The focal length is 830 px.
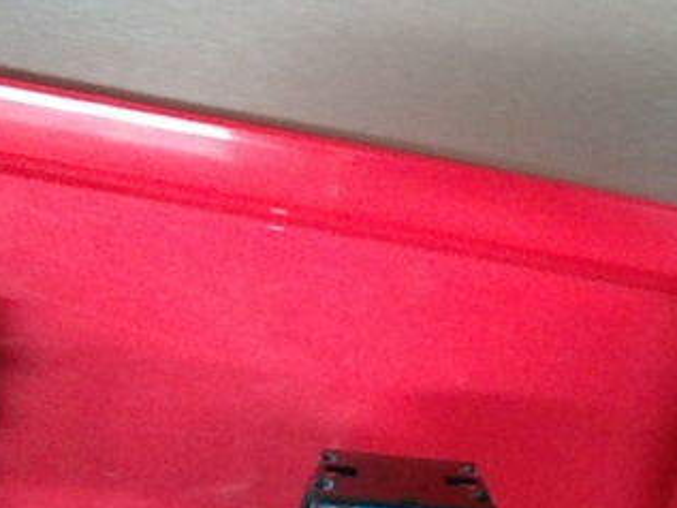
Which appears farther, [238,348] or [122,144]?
[238,348]

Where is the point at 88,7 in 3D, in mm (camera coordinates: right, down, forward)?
(-54, -54, 194)

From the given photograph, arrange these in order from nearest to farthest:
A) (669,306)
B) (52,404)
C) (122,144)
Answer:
(122,144) < (669,306) < (52,404)

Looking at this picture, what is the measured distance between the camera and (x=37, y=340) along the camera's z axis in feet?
0.70

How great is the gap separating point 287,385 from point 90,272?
2.13 inches

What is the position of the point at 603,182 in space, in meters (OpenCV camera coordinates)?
(0.062, -0.017, 0.189)

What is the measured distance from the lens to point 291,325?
0.670ft

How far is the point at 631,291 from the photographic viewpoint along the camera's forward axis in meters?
0.19

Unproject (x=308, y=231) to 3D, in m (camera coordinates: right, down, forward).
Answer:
(-0.007, -0.005, 0.199)

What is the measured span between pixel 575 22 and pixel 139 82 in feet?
0.32

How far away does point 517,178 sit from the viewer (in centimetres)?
16.4

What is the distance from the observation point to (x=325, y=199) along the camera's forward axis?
0.17 m

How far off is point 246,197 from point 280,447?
0.07 m

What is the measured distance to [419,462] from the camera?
16.5cm

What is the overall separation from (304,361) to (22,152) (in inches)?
3.06

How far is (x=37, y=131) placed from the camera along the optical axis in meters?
0.17

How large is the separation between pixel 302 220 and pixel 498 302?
51mm

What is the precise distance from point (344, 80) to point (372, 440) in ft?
0.29

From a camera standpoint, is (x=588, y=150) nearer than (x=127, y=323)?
Yes

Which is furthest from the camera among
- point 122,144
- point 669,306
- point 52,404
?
point 52,404

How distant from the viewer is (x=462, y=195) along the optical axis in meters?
0.17

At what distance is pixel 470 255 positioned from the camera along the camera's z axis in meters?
0.20
